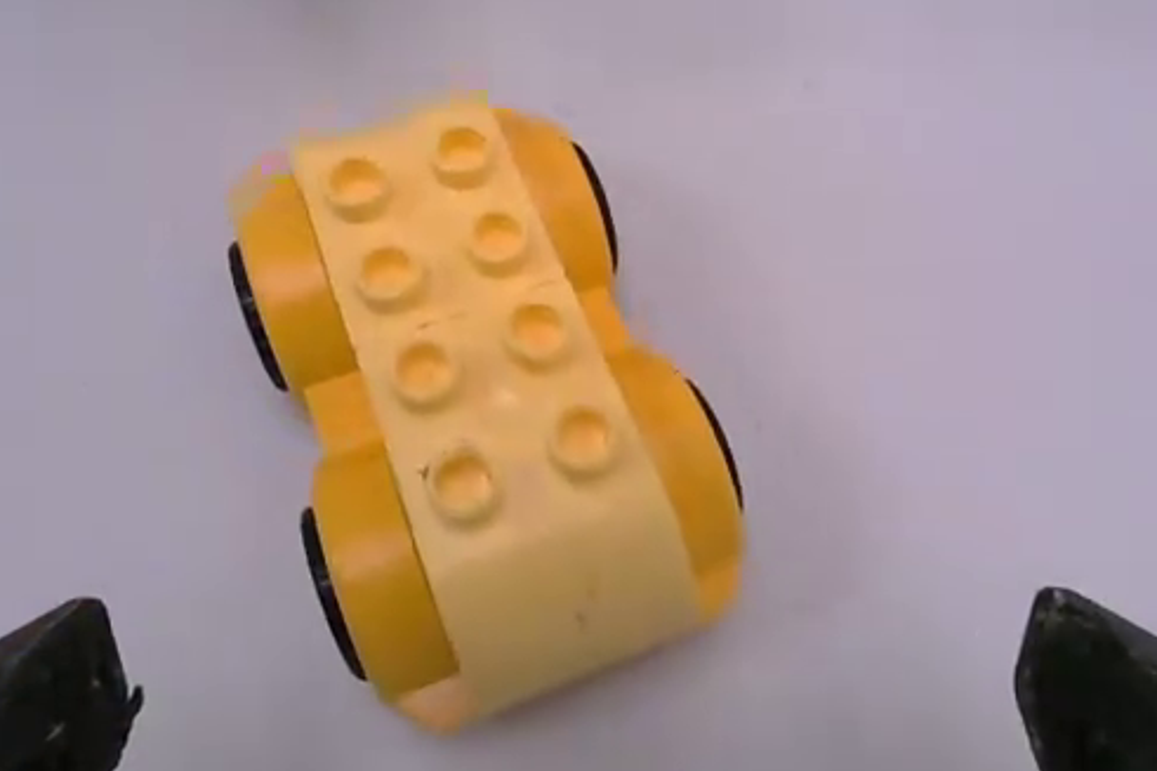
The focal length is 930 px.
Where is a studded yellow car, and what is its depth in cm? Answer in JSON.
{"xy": [491, 413], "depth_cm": 12.1}
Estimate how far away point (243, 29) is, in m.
0.203
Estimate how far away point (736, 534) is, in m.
0.130
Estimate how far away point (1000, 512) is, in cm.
15.6
